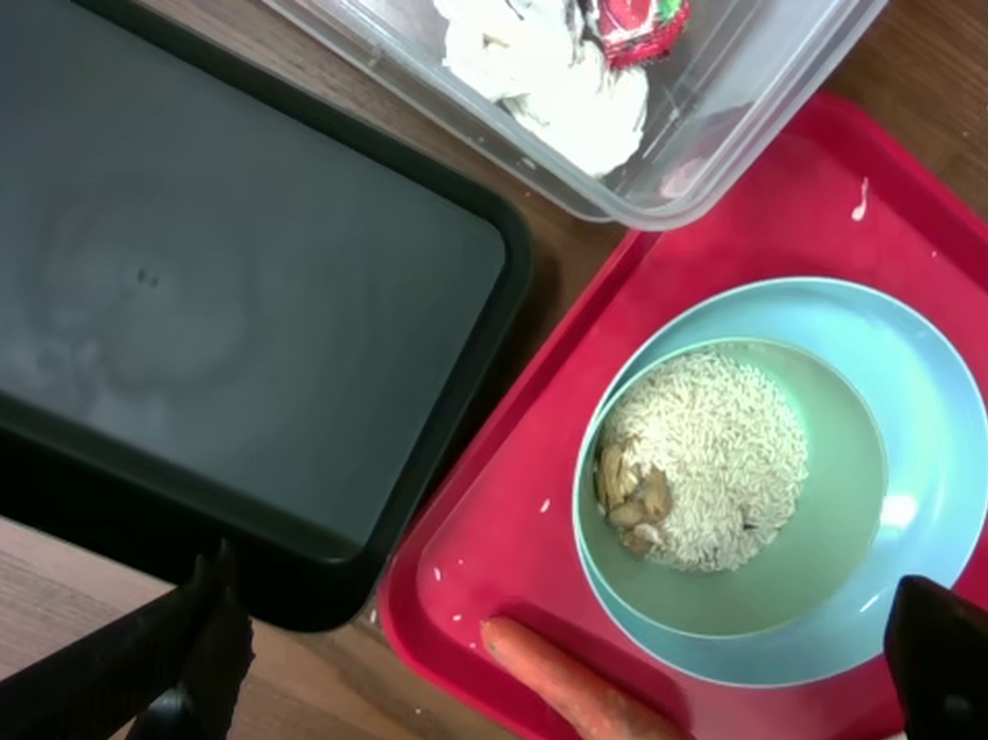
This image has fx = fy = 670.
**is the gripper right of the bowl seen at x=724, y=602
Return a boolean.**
false

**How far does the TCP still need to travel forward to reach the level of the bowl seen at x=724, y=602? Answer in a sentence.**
Moving straight along its axis, the tool tip reaches the level of the bowl seen at x=724, y=602 after 5.5 inches.

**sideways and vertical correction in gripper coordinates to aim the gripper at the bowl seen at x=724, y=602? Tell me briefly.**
The gripper should go 2.6 inches right and 5.4 inches down.

